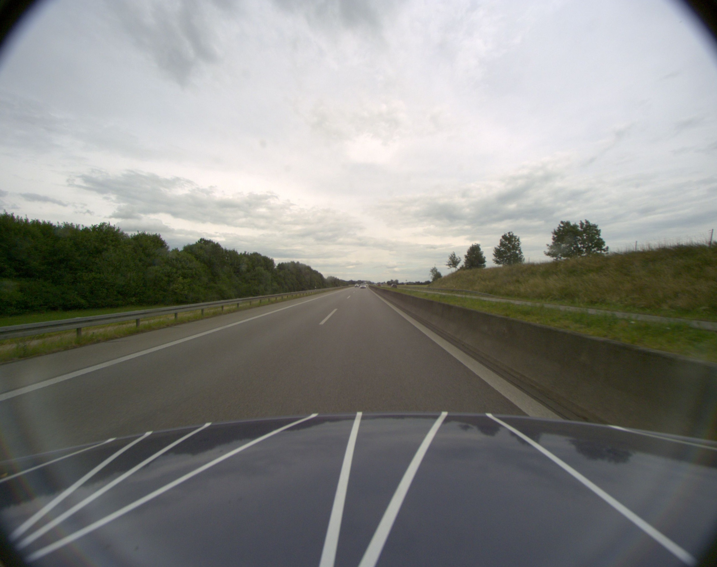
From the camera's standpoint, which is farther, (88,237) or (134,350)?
(88,237)

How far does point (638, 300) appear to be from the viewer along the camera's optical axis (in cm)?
1816

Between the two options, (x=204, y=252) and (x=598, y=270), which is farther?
(x=204, y=252)

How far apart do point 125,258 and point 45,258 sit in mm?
8916

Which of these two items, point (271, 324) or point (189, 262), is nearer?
point (271, 324)

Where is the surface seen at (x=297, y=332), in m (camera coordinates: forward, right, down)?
(8.88, -2.19, 1.62)

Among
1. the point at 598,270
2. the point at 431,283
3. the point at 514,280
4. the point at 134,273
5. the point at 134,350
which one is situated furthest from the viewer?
the point at 431,283

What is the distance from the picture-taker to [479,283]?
4621 cm

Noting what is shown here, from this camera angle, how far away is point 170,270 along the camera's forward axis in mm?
49056

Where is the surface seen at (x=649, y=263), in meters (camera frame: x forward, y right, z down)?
(21.29, 24.51, -1.94)

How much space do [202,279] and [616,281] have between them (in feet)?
219

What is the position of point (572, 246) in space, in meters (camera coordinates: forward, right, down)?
(35.82, 30.18, -5.70)

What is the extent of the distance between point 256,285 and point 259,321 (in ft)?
221

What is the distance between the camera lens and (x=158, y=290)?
4779 cm

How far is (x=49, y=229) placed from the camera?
1624 inches

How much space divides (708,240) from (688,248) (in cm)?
116

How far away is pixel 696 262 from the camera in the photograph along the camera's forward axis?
17590 millimetres

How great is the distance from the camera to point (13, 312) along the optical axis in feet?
98.4

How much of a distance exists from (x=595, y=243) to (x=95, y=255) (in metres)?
79.0

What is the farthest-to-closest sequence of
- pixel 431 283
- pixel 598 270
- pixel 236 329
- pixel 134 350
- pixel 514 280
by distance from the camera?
pixel 431 283
pixel 514 280
pixel 598 270
pixel 236 329
pixel 134 350

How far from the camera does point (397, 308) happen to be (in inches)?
615

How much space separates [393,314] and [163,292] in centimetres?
5126

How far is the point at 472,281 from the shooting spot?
50.3 m
